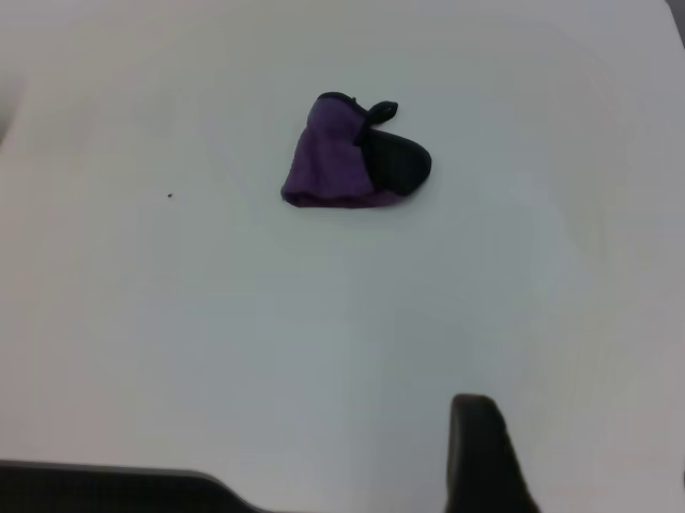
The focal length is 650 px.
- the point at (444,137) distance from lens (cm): 63.6
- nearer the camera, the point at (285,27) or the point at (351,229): point at (351,229)
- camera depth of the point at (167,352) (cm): 51.4
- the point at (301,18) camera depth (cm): 72.8
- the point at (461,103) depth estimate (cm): 66.1
